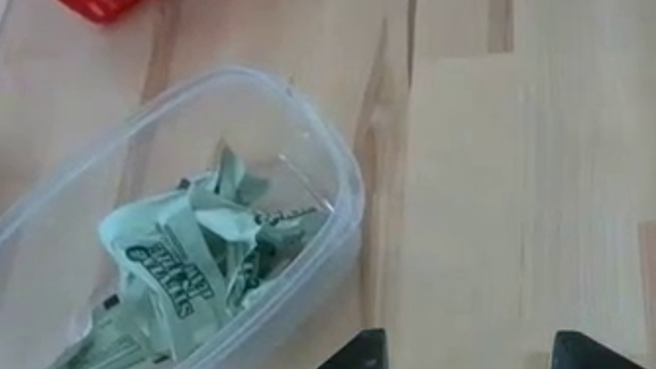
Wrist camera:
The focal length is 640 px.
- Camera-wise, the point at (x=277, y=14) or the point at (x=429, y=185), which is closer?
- The point at (x=429, y=185)
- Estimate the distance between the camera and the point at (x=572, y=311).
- 21 cm
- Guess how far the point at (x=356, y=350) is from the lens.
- 10 cm
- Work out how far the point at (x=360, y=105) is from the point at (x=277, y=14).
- 7 cm
